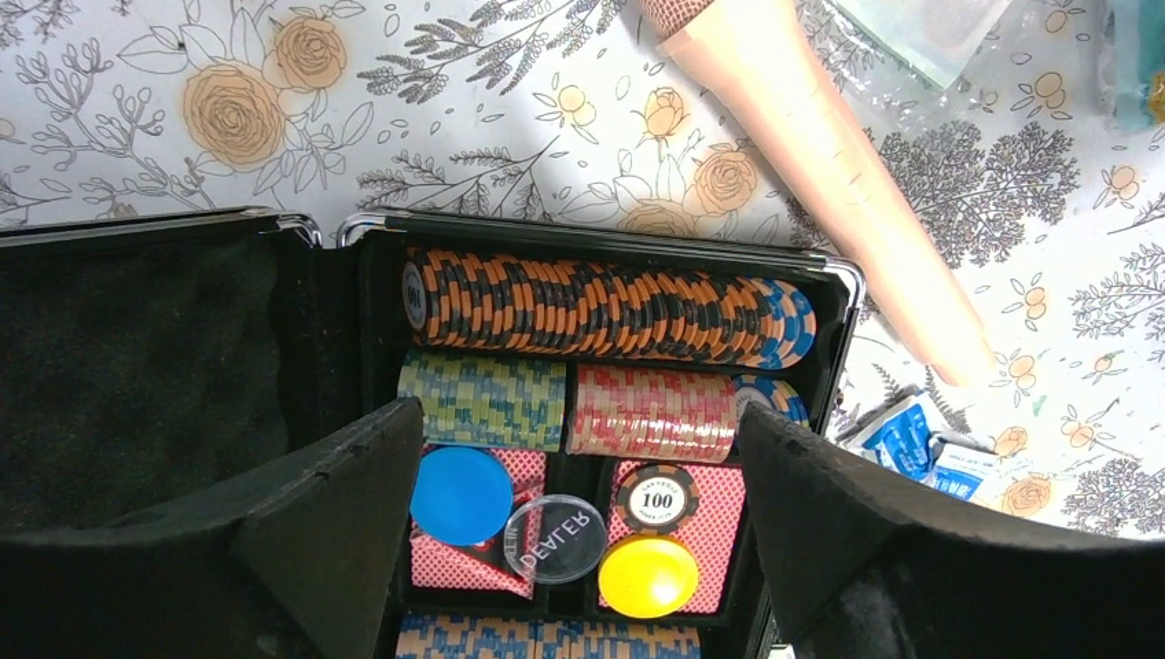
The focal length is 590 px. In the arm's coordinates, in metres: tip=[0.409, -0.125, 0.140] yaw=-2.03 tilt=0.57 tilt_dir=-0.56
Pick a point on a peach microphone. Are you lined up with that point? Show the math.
Peach microphone: pixel (734, 40)
Where the gripper would land: (566, 318)
Error right in the image: about 0.058 m
Error up in the image: about 0.098 m
Image right, in the arm's axes = (cos(yaw), sin(yaw)) = (cos(-2.03), sin(-2.03)) = (-0.443, -0.896)
Image up, in the arm's axes = (-sin(yaw), cos(yaw)) = (0.896, -0.443)
Move = error right * image right + error up * image up = 0.058 * (-0.443, -0.896) + 0.098 * (0.896, -0.443) = (0.062, -0.095) m
Target = tip + move = (0.409, -0.125) + (0.062, -0.095) = (0.471, -0.220) m
Length of the move = sqrt(0.062^2 + (-0.095)^2) = 0.113 m
Lined up (within 0.02 m)? 0.113 >= 0.02, so no
